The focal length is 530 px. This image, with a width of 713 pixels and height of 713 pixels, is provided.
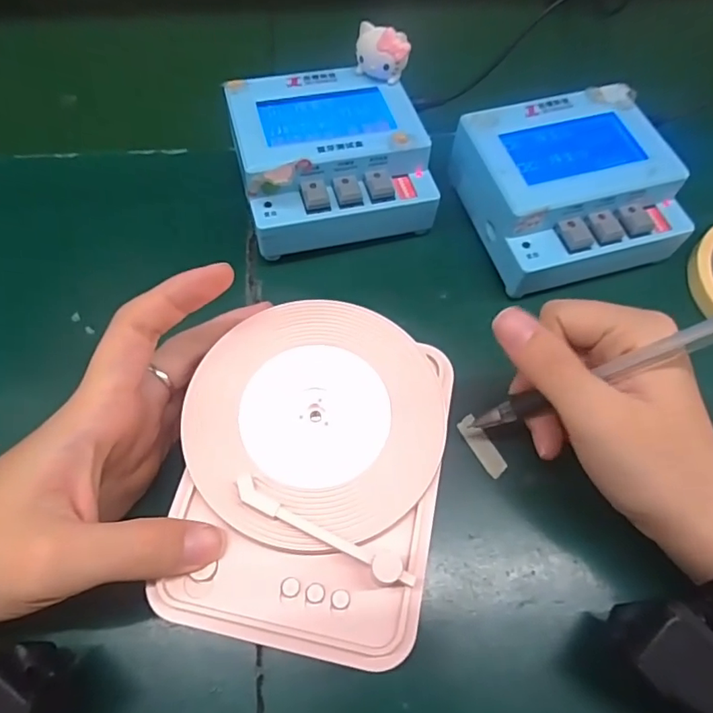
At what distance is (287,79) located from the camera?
30.2 centimetres

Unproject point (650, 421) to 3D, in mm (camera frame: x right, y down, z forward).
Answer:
(107, 24, 191)

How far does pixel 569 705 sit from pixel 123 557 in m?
0.18

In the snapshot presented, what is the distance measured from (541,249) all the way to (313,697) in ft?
0.75

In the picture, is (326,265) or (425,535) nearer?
(425,535)

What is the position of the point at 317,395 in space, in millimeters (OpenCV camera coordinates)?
(-16, 16, 212)

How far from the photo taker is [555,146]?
286 millimetres

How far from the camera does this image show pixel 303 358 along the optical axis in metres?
0.22

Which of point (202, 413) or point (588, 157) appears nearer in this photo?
point (202, 413)

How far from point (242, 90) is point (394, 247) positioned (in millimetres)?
122

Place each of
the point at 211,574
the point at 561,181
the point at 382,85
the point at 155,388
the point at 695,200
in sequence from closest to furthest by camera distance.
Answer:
the point at 211,574 → the point at 155,388 → the point at 561,181 → the point at 382,85 → the point at 695,200

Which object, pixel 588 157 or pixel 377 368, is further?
pixel 588 157

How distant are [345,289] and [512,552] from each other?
0.524ft

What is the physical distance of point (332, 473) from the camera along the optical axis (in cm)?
19.7

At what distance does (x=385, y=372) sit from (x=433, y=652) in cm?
11.6

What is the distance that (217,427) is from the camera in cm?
20.3

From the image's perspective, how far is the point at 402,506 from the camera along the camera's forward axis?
0.19 metres

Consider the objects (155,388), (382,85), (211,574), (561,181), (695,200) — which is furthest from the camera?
(695,200)

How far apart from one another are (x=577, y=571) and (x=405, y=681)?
8.7 centimetres

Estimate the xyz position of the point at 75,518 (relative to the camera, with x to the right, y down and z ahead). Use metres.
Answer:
(-0.094, 0.054, 0.176)

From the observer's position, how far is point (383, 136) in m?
0.28

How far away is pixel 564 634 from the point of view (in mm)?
218

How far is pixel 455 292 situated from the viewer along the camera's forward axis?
292 mm
